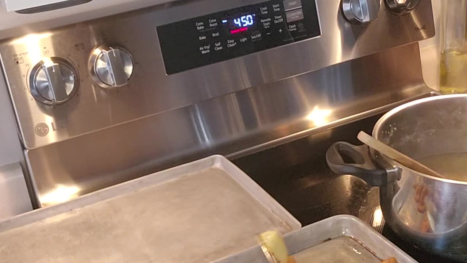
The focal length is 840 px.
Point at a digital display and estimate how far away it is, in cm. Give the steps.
Location: (239, 23)
Edges: (224, 26), (254, 19)
Size in the image = sqrt((254 - 224)^2 + (26 - 19)^2) = 31 px
Real size: about 5.3 cm
Distance from the camera = focal length * real size / size in the image = 840 * 5.3 / 31 = 143.6 cm
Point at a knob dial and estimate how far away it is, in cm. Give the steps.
Location: (53, 81)
Edges: (30, 90), (77, 71)
Size in the image = sqrt((77 - 30)^2 + (90 - 71)^2) = 51 px
Real size: about 7.8 cm
Distance from the camera = focal length * real size / size in the image = 840 * 7.8 / 51 = 128.5 cm
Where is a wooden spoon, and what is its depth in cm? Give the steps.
Location: (396, 155)
Edges: (358, 136), (444, 178)
Size in the image = sqrt((444 - 358)^2 + (178 - 136)^2) = 96 px
Real size: about 14.2 cm
Distance from the camera = focal length * real size / size in the image = 840 * 14.2 / 96 = 124.2 cm
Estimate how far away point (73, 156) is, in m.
1.423
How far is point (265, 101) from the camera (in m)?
1.567
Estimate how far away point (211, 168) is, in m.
1.446
